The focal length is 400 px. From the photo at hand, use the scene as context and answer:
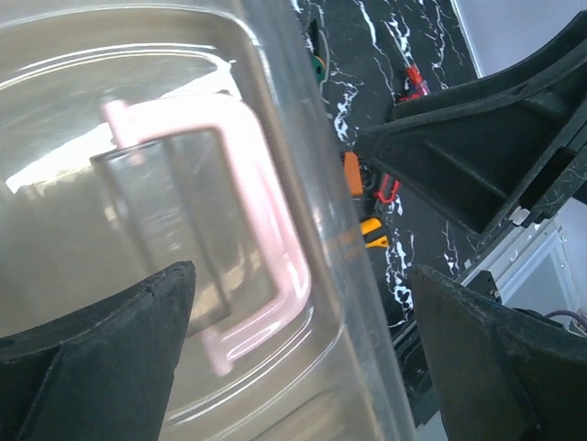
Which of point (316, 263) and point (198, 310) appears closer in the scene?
point (198, 310)

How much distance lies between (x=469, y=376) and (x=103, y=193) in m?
0.135

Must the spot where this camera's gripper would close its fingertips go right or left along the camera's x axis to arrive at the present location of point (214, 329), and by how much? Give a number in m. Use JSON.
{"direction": "left", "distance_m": 0.038}

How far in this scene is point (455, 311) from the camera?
0.340 ft

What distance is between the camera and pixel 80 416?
7.6 cm

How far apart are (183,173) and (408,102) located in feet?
0.525

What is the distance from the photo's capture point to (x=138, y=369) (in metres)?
0.101

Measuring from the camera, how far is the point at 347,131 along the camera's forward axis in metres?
0.455

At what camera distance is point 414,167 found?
19.3 cm

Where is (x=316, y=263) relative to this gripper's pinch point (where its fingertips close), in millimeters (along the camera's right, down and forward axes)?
(9, 2, 49)

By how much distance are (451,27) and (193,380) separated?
1.787 feet

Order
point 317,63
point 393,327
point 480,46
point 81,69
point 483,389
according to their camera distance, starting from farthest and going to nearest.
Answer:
point 480,46
point 393,327
point 317,63
point 81,69
point 483,389

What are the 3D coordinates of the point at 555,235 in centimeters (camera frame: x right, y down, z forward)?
(45.4, 2.6, 66.5)

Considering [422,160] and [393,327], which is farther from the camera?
[393,327]

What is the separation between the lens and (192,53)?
0.540 ft

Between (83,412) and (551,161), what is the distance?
0.179 meters

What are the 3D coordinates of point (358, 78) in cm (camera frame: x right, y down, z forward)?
(7.5, -16.4, 45.8)

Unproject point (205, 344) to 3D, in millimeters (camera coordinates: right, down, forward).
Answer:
(-38, 54, 174)

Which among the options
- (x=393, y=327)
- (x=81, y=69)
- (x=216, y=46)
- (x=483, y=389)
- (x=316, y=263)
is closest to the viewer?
(x=483, y=389)

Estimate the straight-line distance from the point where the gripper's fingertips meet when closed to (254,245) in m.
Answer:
0.039

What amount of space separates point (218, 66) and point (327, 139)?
0.064 m

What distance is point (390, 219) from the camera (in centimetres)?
49.2

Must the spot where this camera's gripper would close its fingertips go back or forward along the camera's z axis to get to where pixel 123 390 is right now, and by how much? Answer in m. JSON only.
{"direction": "back", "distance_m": 0.055}

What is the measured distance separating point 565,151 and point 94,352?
0.175 meters

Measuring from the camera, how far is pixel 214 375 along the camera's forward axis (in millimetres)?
177

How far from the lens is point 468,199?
0.184 m

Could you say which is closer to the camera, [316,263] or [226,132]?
[226,132]
